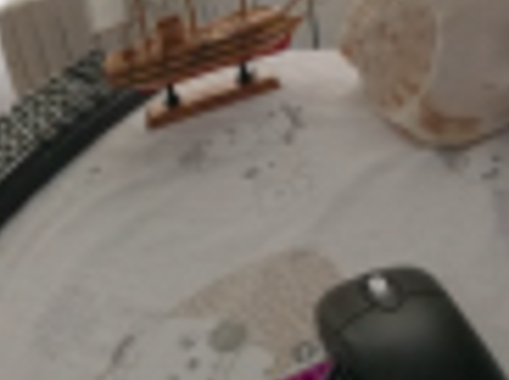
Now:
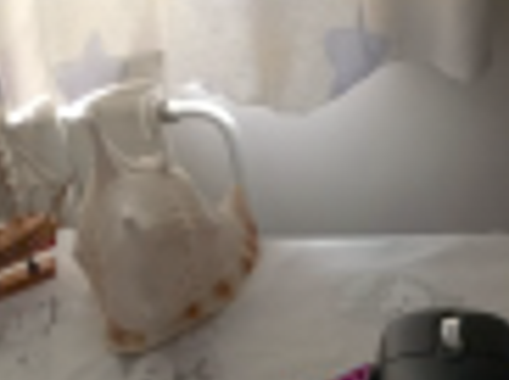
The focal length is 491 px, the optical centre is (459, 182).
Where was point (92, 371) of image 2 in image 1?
[395, 169]
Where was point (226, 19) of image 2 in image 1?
out of view
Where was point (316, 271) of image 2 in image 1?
out of view
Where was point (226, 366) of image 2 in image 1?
out of view
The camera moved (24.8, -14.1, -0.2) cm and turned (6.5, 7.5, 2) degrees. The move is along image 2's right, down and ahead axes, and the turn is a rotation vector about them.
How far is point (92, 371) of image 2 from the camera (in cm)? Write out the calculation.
Same point in image 1: (395, 169)
Lens distortion: too large to triangulate
Depth ≈ 32.2 cm
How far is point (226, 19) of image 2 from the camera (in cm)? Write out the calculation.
Same point in image 1: out of view, so can't triangulate
Depth ≈ 52.9 cm
